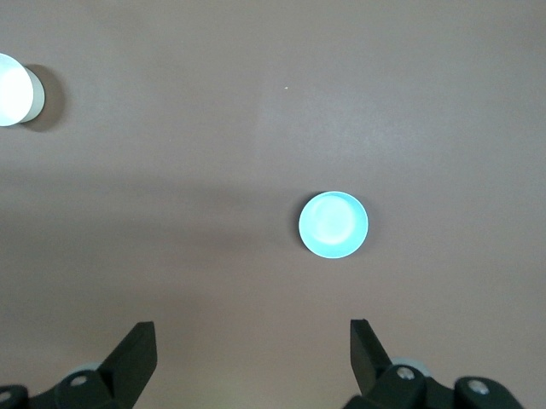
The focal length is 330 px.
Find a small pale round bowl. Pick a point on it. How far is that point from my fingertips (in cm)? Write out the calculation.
Where the fingertips would meet: at (253, 325), depth ≈ 16.4 cm
Small pale round bowl: at (333, 217), depth ≈ 60.0 cm
Forward = object depth - fingertip depth = 60.0 - 16.4 = 43.6 cm
Right of the fingertips ≈ 11.6 cm
Down from the fingertips ≈ -3.8 cm
Total distance = √(forward² + right² + down²) = √(43.6² + 11.6² + (-3.8)²) = 45.3 cm
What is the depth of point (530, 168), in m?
0.579
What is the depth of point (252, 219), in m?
0.620
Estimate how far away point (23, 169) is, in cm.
62.9
